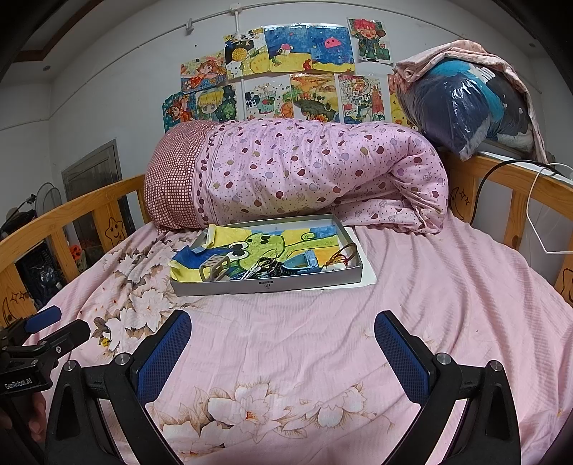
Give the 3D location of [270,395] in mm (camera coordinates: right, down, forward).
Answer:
(-13, 156, 196)

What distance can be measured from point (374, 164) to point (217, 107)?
1.060m

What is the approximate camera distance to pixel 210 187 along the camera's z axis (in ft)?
1.813

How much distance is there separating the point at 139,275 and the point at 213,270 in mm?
228

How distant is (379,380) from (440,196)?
1.475ft

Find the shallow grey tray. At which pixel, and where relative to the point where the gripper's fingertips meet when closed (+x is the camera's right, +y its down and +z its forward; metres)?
(221, 286), offset (-0.105, 0.028, 0.233)

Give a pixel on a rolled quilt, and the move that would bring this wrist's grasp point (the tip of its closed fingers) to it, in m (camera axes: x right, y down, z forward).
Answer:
[316, 168], offset (0.076, -0.222, 0.353)

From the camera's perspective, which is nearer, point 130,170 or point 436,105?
point 436,105

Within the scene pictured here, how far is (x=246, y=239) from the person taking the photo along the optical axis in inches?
22.08

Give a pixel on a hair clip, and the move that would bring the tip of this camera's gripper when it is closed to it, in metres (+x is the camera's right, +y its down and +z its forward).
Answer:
(215, 266), offset (-0.118, -0.006, 0.241)

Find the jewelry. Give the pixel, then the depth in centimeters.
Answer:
(266, 270), 39.1 centimeters

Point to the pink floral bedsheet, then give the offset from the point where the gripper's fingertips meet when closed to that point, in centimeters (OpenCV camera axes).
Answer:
[448,286], offset (27.0, 2.6, 15.3)

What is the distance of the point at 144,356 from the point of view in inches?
2.54

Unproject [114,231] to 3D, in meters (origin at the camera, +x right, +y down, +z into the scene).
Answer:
(-0.562, -0.058, 0.580)

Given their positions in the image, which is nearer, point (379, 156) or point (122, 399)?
point (122, 399)

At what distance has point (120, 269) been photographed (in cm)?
47.1

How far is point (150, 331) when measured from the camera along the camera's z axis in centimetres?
29.4

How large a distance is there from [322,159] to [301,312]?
1.146ft

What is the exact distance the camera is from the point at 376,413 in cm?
15.7

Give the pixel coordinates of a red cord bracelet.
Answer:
[343, 252]

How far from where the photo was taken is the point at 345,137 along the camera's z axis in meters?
0.476

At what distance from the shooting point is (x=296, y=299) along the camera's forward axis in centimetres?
34.0

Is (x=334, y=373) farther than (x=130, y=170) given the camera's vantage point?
No
